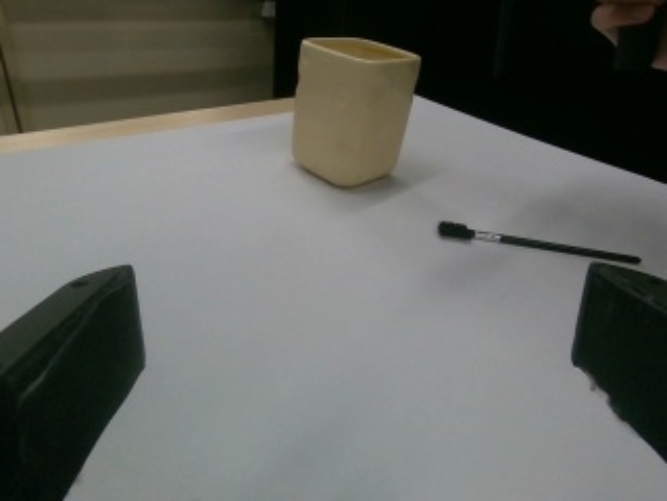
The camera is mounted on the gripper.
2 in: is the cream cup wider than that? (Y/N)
Y

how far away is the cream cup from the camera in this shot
14.2 in

